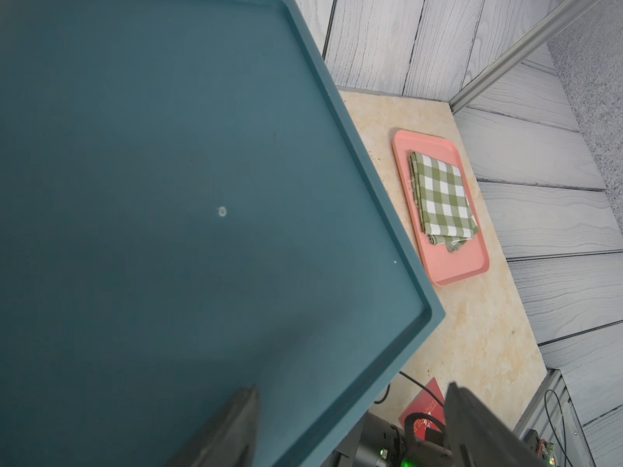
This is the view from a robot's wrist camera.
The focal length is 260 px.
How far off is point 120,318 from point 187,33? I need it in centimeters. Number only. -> 12.2
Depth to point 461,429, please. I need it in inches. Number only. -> 2.8
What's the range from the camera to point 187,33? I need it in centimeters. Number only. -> 13.5
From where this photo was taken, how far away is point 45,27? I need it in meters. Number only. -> 0.113
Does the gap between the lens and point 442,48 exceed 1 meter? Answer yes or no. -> no
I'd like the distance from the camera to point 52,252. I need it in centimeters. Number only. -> 9.0
